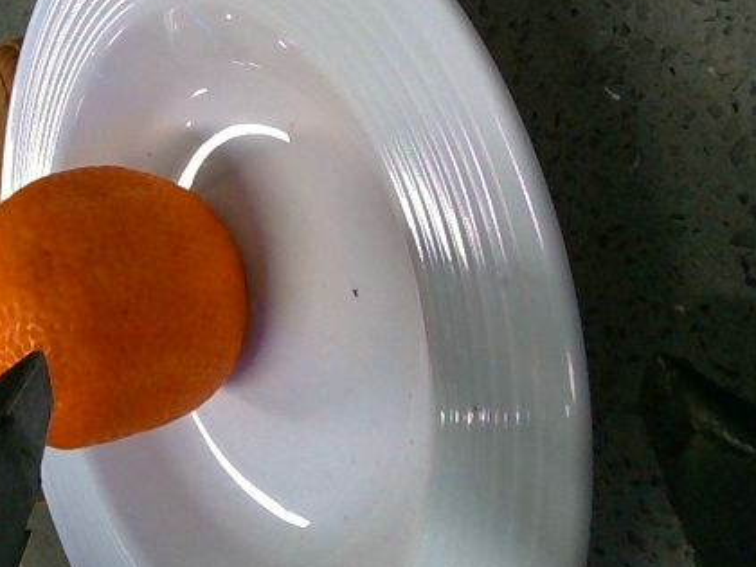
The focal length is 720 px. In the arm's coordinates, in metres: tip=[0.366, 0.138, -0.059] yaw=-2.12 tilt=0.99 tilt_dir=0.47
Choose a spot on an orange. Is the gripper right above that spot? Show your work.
Orange: at (101, 312)
Going straight down, the gripper lands at: (436, 347)
Offset right in the image ≈ -0.073 m
Offset up in the image ≈ -0.005 m, after correcting for the viewing angle (in raw pixels, the point is above the landing spot)
Image right, in the arm's axes = (cos(yaw), sin(yaw)) = (cos(-2.12), sin(-2.12)) = (-0.522, -0.853)
Image up, in the arm's axes = (-sin(yaw), cos(yaw)) = (0.853, -0.522)
Move = offset right × image right + offset up × image up = -0.073 × (-0.522, -0.853) + (-0.005) × (0.853, -0.522) = (0.034, 0.065) m
New position = tip + move = (0.366, 0.138) + (0.034, 0.065) = (0.400, 0.203) m
Distance to move = √(0.034² + 0.065²) = 0.073 m
Lined up (within 0.02 m)? 0.073 ≥ 0.02, so no
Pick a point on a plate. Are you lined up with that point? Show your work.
Plate: at (416, 184)
Going straight down, the gripper lands at: (436, 347)
Offset right in the image ≈ -0.004 m
Offset up in the image ≈ 0.026 m
Image right, in the arm's axes = (cos(yaw), sin(yaw)) = (cos(-2.12), sin(-2.12)) = (-0.522, -0.853)
Image up, in the arm's axes = (-sin(yaw), cos(yaw)) = (0.853, -0.522)
Move = offset right × image right + offset up × image up = -0.004 × (-0.522, -0.853) + 0.026 × (0.853, -0.522) = (0.024, -0.010) m
New position = tip + move = (0.366, 0.138) + (0.024, -0.010) = (0.390, 0.128) m
Distance to move = √(0.024² + (-0.010)²) = 0.026 m
Lined up (within 0.02 m)? 0.026 ≥ 0.02, so no
